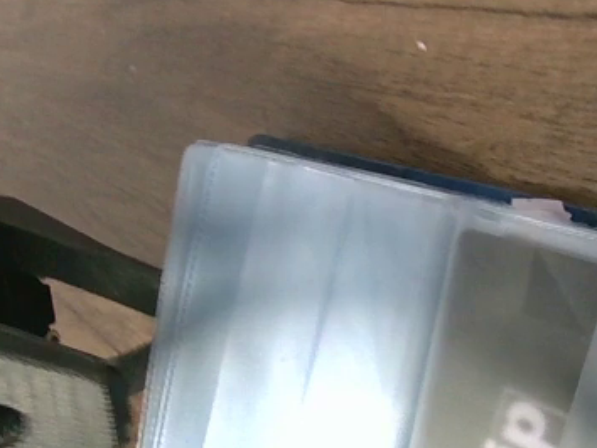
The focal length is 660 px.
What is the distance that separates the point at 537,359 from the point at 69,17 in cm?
25.8

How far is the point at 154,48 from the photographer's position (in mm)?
247

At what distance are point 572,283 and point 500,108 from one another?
4.5 centimetres

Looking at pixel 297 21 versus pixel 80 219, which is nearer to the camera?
pixel 297 21

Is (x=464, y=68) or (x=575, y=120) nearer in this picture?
(x=575, y=120)

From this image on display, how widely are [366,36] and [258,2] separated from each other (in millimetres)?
48

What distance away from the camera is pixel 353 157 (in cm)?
17.1

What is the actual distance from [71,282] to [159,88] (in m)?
0.103

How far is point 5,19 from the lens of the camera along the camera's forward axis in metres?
0.356

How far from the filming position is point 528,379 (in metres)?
0.118

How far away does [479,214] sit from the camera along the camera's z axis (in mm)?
129

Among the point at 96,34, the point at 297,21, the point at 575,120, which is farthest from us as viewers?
the point at 96,34

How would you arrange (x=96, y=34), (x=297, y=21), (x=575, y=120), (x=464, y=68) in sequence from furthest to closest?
1. (x=96, y=34)
2. (x=297, y=21)
3. (x=464, y=68)
4. (x=575, y=120)

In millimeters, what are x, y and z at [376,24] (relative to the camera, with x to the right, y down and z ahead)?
(20, -50, 168)

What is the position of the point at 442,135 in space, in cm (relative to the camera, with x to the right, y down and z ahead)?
(3.3, -2.0, 15.1)

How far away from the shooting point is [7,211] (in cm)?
17.3

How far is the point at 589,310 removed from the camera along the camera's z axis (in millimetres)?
109

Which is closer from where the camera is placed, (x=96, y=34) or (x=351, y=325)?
(x=351, y=325)

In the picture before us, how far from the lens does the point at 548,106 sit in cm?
13.2

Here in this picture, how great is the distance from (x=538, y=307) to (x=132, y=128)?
0.183 meters

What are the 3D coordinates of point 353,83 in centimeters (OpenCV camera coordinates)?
(1.4, -3.6, 17.3)

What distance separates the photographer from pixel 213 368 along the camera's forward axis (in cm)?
14.4

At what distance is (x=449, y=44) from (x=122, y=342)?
172mm
